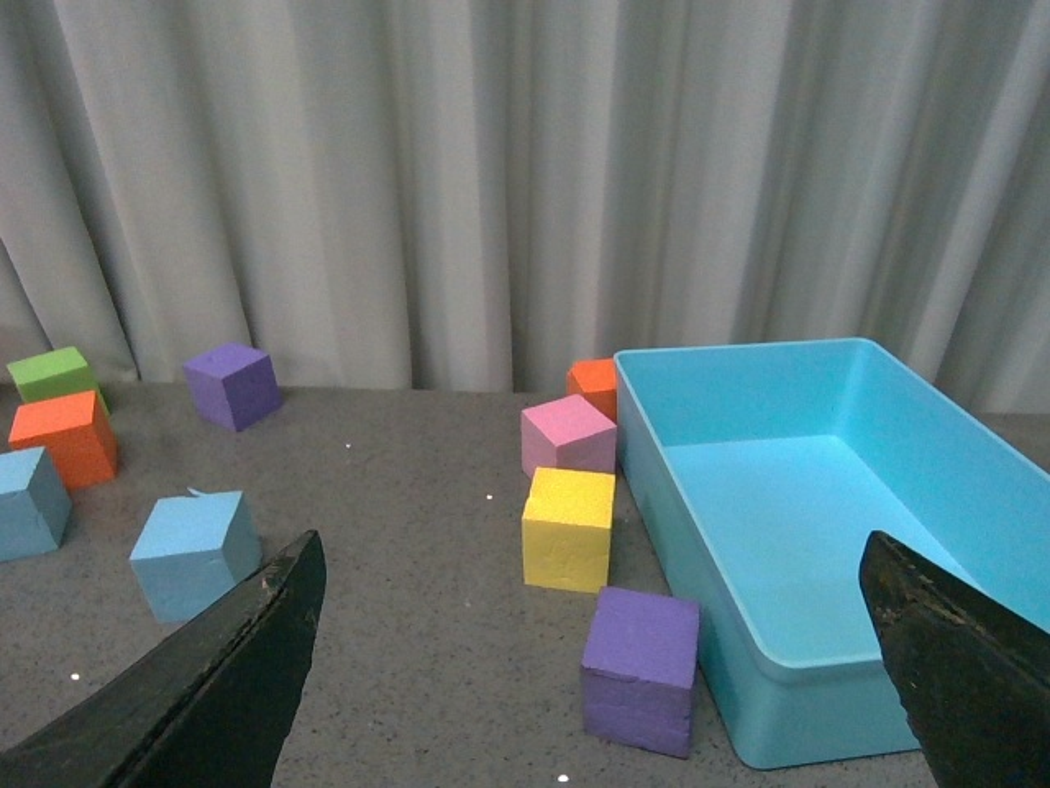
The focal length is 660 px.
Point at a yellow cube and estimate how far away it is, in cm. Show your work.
Position in the image: (558, 501)
Edge pixels: (561, 589), (571, 469)
Span in the image = sqrt((571 - 561)**2 + (589 - 469)**2) = 120 px
Physical span ~ 8.2 cm
Distance = focal length * physical span / span in the image = 660 * 8.2 / 120 = 45.1 cm
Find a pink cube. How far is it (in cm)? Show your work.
Position in the image: (566, 435)
Edge pixels: (520, 438), (615, 432)
Span in the image = sqrt((615 - 520)**2 + (438 - 432)**2) = 95 px
Physical span ~ 8.0 cm
Distance = focal length * physical span / span in the image = 660 * 8.0 / 95 = 55.6 cm
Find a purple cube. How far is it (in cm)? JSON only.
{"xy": [642, 664], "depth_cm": 33.2}
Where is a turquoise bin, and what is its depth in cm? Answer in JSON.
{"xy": [722, 688], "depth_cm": 35.4}
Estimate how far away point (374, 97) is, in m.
0.566
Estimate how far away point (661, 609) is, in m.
0.360
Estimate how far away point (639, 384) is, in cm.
56.7
